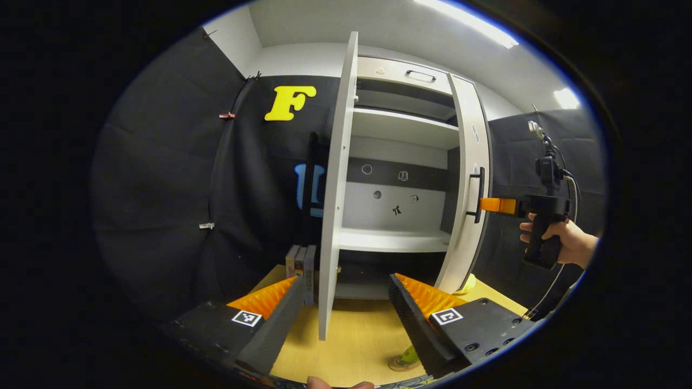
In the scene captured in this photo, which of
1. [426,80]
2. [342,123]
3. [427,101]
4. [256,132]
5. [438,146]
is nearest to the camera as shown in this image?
[342,123]

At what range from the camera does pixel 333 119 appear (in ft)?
2.986

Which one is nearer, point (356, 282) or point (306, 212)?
point (356, 282)

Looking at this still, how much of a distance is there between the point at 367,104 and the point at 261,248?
0.986m

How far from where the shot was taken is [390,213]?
2.436 ft

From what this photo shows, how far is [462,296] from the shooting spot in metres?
0.525

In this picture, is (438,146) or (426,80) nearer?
(426,80)

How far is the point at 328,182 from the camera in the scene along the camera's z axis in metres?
0.209

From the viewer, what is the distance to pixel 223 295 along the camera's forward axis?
0.684 metres

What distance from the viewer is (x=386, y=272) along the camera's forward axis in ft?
2.111

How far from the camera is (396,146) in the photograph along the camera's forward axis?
2.380 feet

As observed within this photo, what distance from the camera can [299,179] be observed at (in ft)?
2.897

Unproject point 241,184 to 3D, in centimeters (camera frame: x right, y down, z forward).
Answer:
(-55.7, -8.2, 81.1)

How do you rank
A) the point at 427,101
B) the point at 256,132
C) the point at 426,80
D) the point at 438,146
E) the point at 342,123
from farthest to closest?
the point at 256,132
the point at 438,146
the point at 427,101
the point at 426,80
the point at 342,123

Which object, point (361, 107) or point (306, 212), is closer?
point (361, 107)

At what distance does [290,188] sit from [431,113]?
2.701 feet

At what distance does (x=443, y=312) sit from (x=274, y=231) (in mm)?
916

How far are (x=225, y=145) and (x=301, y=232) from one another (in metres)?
0.710

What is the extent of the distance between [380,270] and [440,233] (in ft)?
1.040

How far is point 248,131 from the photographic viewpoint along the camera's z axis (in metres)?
0.810

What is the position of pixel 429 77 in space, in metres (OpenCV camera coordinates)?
(0.296, -0.481, 0.409)

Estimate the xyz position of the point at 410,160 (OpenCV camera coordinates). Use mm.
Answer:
(293, -193, 726)

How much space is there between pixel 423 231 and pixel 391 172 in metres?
0.329
